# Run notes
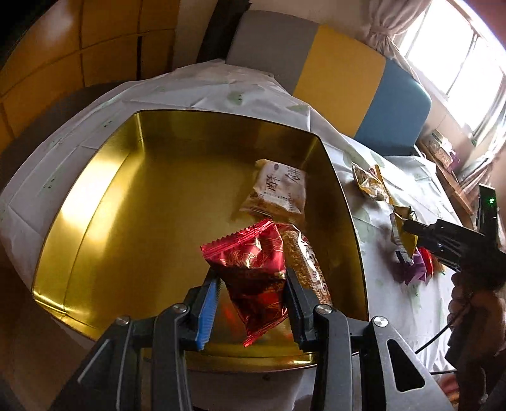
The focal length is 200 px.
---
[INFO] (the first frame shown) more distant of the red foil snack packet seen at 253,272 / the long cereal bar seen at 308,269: long cereal bar
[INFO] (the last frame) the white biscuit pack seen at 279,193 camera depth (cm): 21.5
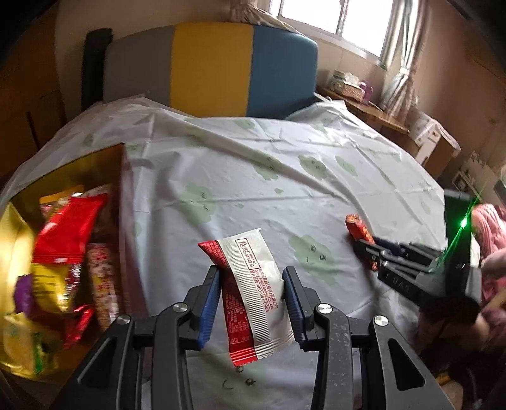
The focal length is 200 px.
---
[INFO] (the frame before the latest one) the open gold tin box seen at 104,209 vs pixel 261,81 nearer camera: open gold tin box seen at 104,209
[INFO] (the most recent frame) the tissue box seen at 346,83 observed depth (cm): 87.3
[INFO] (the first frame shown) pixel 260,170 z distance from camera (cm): 22.8
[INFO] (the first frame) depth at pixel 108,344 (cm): 4.7
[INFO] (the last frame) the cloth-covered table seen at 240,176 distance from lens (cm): 27.3
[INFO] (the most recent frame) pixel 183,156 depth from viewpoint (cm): 28.7
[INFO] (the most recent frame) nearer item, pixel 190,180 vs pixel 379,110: pixel 190,180
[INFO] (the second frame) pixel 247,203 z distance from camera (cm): 23.9
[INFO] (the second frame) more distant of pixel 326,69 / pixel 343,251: pixel 326,69
